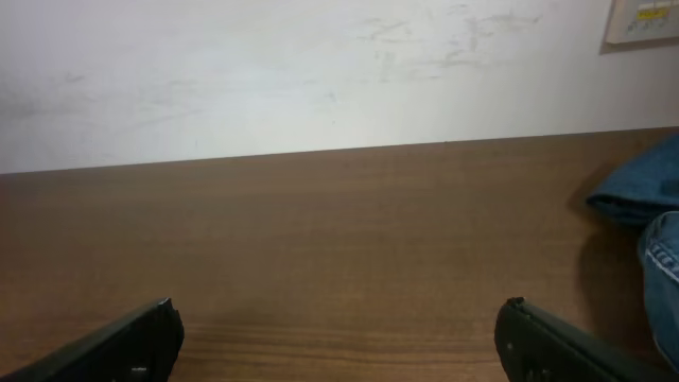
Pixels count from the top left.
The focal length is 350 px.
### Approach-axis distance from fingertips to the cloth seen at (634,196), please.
Around 23.1 centimetres to go.

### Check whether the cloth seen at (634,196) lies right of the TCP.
Yes.

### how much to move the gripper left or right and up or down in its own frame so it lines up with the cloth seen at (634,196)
Move 29.0 centimetres to the right and 7.4 centimetres down.

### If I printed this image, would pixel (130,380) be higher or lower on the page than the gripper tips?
In the image, pixel (130,380) appears lower than the gripper tips.

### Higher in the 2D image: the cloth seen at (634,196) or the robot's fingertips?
The cloth seen at (634,196) is higher in the 2D image.

